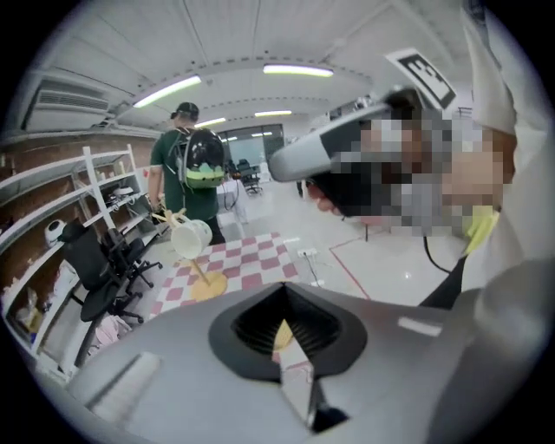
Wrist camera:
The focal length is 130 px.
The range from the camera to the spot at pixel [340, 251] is 4.7 feet.
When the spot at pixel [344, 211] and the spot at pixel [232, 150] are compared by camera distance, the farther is the spot at pixel [232, 150].
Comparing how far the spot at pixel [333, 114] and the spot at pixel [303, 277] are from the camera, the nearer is the spot at pixel [303, 277].
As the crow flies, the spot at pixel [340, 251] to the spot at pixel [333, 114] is 23.8 feet.
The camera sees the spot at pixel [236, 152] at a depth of 16.1 feet.
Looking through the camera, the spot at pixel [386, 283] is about 3.1 feet away.
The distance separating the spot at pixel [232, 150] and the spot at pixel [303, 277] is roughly 18.0 feet.
